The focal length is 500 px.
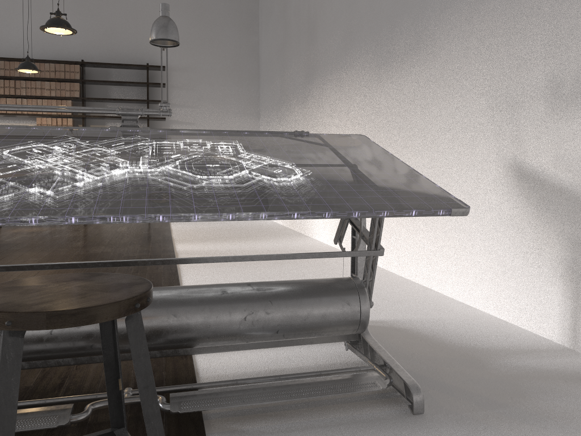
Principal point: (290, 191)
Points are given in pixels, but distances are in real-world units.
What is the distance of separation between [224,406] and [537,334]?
5.17 ft

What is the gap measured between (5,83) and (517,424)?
26.6 ft

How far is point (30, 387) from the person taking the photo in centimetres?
171

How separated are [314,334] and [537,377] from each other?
0.84m

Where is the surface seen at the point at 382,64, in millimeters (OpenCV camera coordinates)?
(707, -981, 3875)

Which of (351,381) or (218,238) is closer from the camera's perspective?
(351,381)

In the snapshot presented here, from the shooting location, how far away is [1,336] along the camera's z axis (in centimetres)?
78

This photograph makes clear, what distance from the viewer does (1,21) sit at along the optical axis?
302 inches

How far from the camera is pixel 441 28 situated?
10.0ft

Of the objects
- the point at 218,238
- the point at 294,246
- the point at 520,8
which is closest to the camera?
the point at 520,8

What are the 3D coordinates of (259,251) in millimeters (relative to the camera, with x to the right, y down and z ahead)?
(-289, 561, 4696)

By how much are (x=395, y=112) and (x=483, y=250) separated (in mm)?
1361

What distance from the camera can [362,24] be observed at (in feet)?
13.9

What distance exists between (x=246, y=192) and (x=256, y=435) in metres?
0.69

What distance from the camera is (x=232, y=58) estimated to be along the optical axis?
8558 mm

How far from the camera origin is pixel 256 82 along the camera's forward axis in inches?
342

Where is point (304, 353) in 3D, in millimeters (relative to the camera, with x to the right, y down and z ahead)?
(57, 659, 2048)

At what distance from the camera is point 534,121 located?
230 cm

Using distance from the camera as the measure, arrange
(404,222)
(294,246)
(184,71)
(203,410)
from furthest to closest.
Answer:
1. (184,71)
2. (294,246)
3. (404,222)
4. (203,410)

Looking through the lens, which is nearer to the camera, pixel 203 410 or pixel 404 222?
pixel 203 410

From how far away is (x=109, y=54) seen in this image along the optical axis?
26.4 feet

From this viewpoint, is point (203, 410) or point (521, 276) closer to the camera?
point (203, 410)

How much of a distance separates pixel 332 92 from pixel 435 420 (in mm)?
3889
